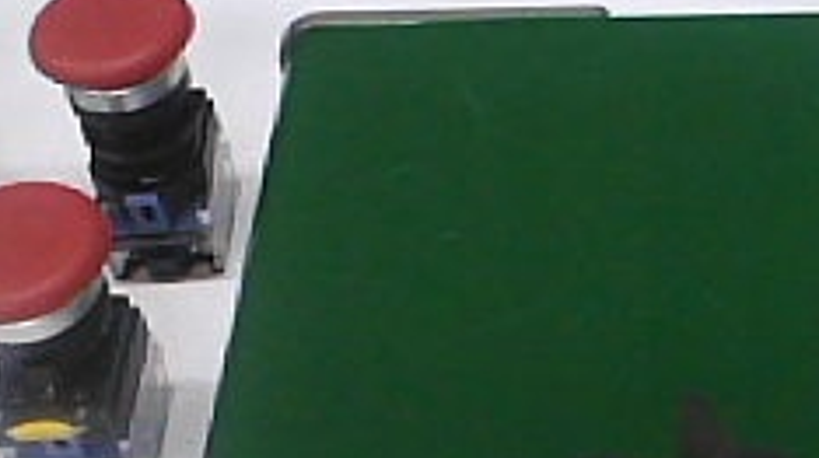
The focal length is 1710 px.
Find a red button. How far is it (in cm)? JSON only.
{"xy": [113, 33], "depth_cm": 40.9}
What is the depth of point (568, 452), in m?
0.329
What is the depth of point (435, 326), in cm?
35.2
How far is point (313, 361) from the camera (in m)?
0.346
